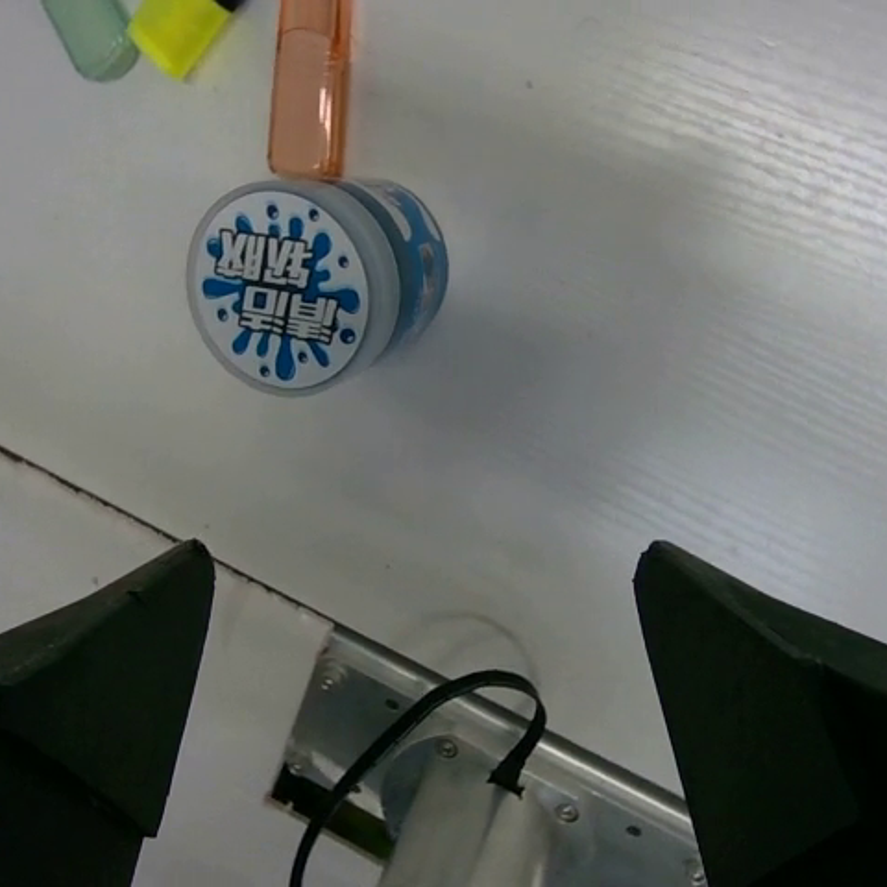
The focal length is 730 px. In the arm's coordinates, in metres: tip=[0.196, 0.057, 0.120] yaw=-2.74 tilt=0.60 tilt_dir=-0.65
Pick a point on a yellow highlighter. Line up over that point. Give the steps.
Yellow highlighter: pixel (174, 32)
Going straight down, the gripper lands at: (545, 393)
Error right in the picture ≈ -0.134 m
Error up in the picture ≈ 0.125 m
Picture right, in the arm's axes = (cos(yaw), sin(yaw)) = (cos(-2.74), sin(-2.74)) = (-0.920, -0.391)
Picture up, in the arm's axes = (-sin(yaw), cos(yaw)) = (0.391, -0.920)
Move = error right * picture right + error up * picture up = -0.134 * (-0.920, -0.391) + 0.125 * (0.391, -0.920) = (0.172, -0.063) m
Target = tip + move = (0.196, 0.057) + (0.172, -0.063) = (0.368, -0.006) m
Distance to move = sqrt(0.172^2 + (-0.063)^2) = 0.183 m
Lined up before the move (within 0.02 m)? 0.183 >= 0.02, so no
